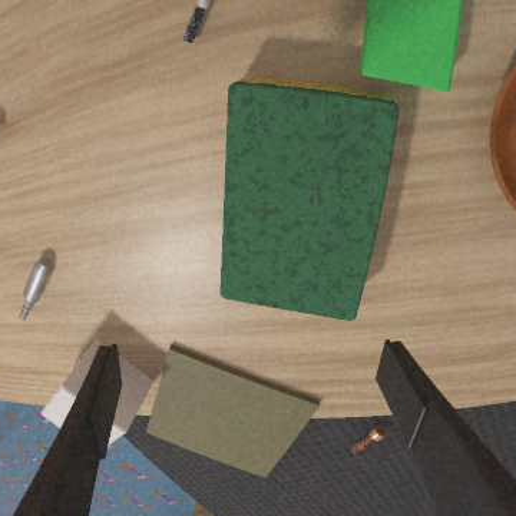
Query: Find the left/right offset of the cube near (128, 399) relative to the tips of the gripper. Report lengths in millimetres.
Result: 70 mm left
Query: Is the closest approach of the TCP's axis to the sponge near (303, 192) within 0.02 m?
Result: no
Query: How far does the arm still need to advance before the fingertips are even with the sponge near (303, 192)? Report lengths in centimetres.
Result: approx. 8 cm
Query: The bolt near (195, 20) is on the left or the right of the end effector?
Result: left
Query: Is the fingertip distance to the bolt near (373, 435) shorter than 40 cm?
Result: yes
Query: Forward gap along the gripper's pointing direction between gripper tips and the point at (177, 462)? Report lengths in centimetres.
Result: approx. 16 cm
